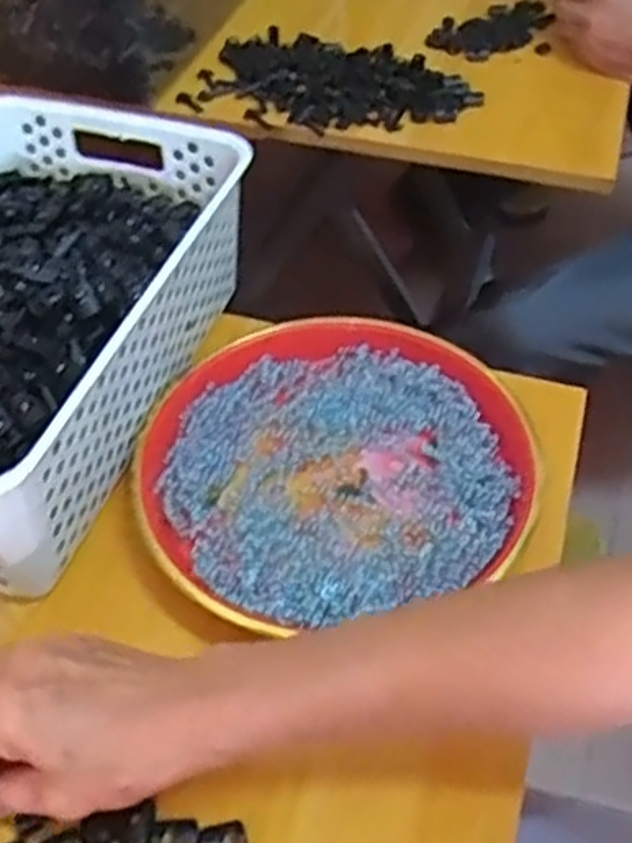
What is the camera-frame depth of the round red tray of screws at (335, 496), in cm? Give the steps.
Edges: (132, 475), (539, 475)
Physical size across the line of sight ≈ 23.0 cm
Size in pixels = 539 - 132 = 407 px
Focal length ≈ 960 px
Depth = focal length · physical size / size in pixels = 960 · 23.0 / 407 = 54.3 cm
